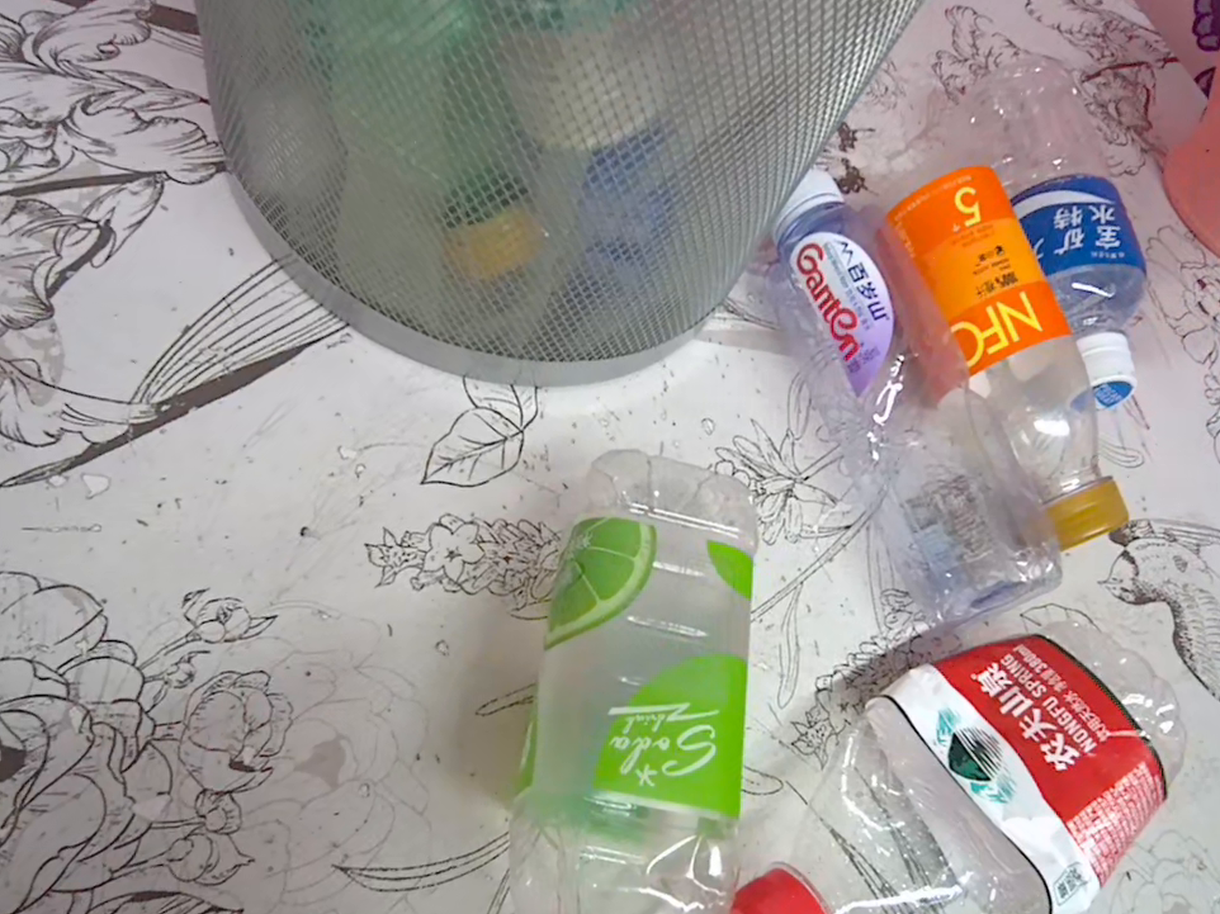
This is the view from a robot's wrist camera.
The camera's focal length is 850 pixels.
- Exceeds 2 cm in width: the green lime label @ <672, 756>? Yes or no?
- Yes.
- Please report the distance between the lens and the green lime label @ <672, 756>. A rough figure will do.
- 22 cm.
